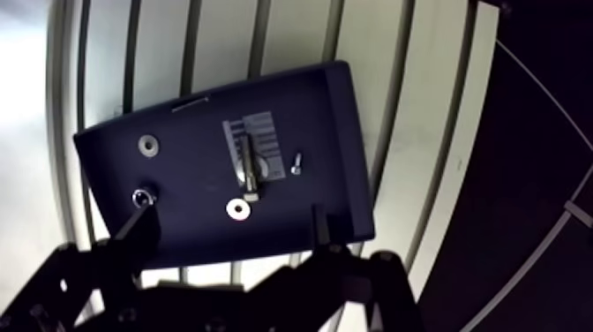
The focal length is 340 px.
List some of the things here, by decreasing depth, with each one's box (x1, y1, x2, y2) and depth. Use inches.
silver metal washer: [226, 199, 251, 221]; 10.2 in
silver metal washer: [236, 155, 269, 185]; 9.7 in
silver metal washer: [138, 134, 160, 158]; 9.6 in
dark blue tray: [74, 62, 374, 268]; 9.6 in
small silver screw: [290, 152, 302, 176]; 9.5 in

